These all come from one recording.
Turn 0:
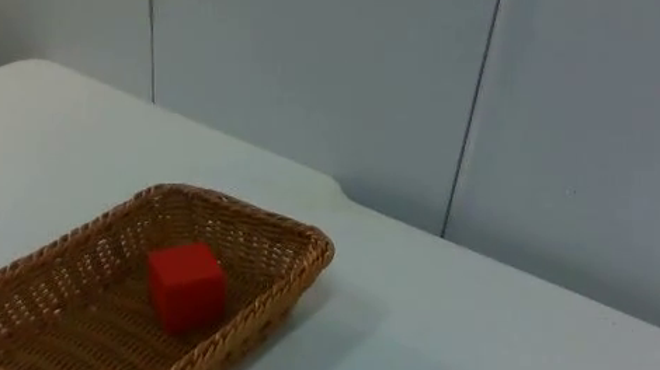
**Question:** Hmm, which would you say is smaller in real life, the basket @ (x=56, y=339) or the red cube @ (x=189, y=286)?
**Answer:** the red cube

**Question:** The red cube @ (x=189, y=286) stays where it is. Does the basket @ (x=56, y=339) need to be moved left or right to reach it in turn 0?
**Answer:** right

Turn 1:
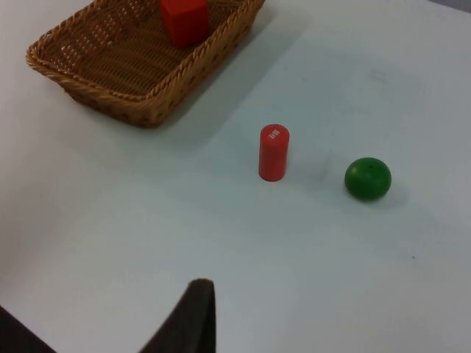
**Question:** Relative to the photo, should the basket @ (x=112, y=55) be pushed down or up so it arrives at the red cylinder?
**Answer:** down

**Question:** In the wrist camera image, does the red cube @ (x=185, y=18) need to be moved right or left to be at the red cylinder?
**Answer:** right

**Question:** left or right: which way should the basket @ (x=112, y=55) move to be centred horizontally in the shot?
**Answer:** right

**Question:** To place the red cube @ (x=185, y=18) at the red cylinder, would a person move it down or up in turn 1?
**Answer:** down

